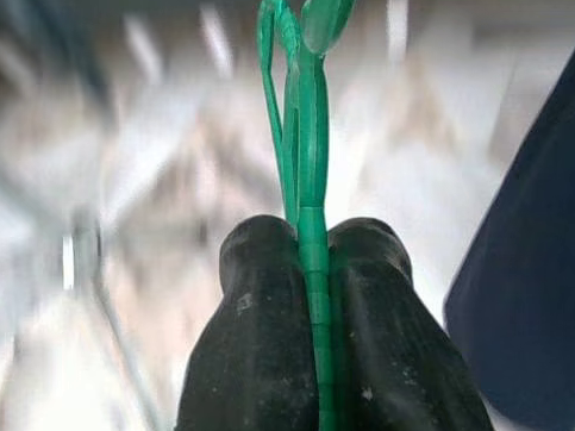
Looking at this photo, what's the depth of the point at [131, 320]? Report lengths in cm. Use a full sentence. The distance from the camera to the point at [131, 320] is 88.0cm.
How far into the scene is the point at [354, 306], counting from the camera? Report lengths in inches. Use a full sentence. The distance between the lens and the point at [354, 306] is 2.7in.
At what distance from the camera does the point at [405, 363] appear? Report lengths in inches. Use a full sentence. The point at [405, 363] appears at a camera distance of 2.4in.
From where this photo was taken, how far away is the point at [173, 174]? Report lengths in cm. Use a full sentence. From the viewpoint of this photo, the point at [173, 174] is 104.6cm away.
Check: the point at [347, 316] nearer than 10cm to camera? yes
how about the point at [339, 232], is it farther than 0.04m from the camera yes
